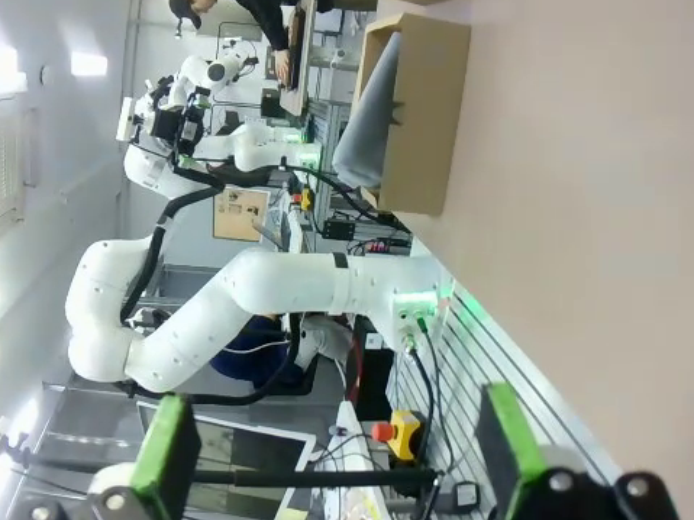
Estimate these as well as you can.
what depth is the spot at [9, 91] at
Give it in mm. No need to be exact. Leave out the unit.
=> 2522
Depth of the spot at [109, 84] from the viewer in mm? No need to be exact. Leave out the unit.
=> 4355
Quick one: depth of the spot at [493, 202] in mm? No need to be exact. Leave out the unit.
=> 518
